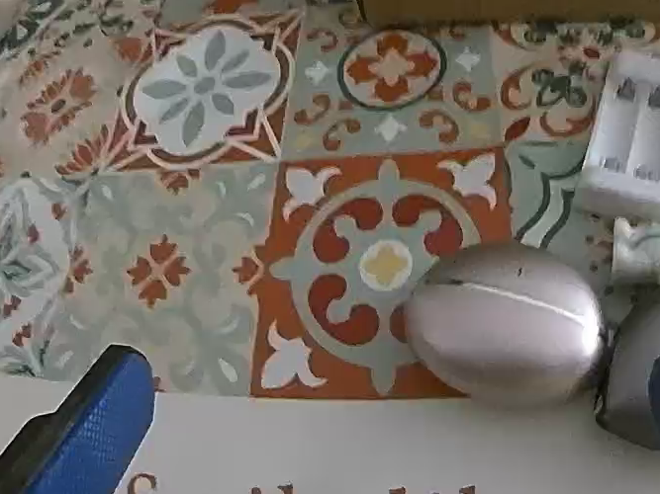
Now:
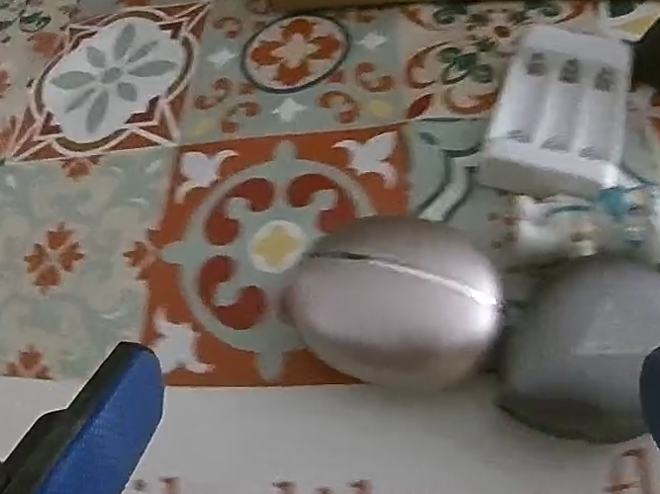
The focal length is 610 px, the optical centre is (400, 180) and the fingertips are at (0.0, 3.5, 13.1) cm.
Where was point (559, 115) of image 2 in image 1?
[648, 142]
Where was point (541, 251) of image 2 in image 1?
[636, 272]
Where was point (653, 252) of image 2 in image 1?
out of view
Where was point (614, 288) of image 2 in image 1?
out of view
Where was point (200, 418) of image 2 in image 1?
[315, 429]
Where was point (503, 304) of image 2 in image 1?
[600, 326]
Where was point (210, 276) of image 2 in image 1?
[321, 293]
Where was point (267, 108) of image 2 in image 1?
[368, 125]
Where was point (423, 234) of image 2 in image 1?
[520, 260]
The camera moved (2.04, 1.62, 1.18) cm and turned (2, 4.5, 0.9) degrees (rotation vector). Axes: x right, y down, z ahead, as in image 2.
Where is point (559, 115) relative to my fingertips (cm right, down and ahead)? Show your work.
Same point in image 1: (648, 142)
Lens distortion: large, but it has little effect on this depth
Corrected for the turn = (648, 142) rotated by (-2, -4.5, -0.9) degrees = (593, 161)
Parallax in y = 161 - 115 = 46 px
Pixels from centre = 161 - 180 = -19 px
Depth = (focal length * move down - pixels from centre * move ahead) / parallax = (610 * 1.62 - (-19) * 1.18) / 46 = (988.2 - (-22.42)) / 46 = 1010.62 / 46 = 22.0 cm
Right of the camera ~ 5.9 cm
Down from the camera ~ -2.4 cm
From the fingertips = (right, down, depth) - fingertips = (5.9, -2.4, 22.0) - (0.0, 3.5, 13.1) = (5.9, -5.9, 8.9) cm
Would closing now pinch that exact spot? no
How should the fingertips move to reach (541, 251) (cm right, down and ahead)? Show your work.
Same point in image 1: (636, 272)
Lens distortion: too large to triangulate
Depth by eye ~ 18.0 cm
Right of the camera ~ 4.3 cm
Down from the camera ~ 2.2 cm
From the fingertips = (right, down, depth) - fingertips = (4.3, 2.2, 18.0) - (0.0, 3.5, 13.1) = (4.3, -1.3, 4.9) cm
Would closing now pinch that exact spot? no
